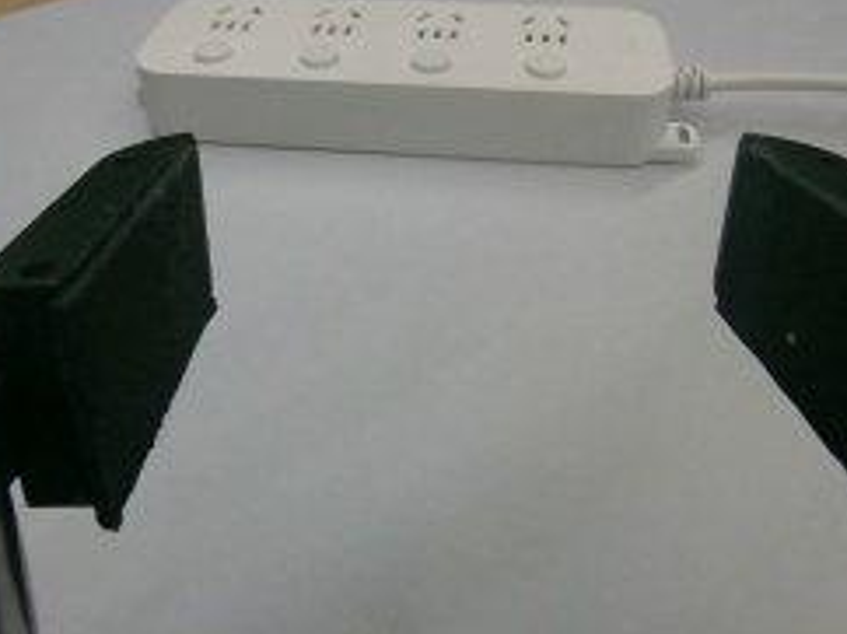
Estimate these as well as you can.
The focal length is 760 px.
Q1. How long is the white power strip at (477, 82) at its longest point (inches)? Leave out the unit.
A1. 7.7

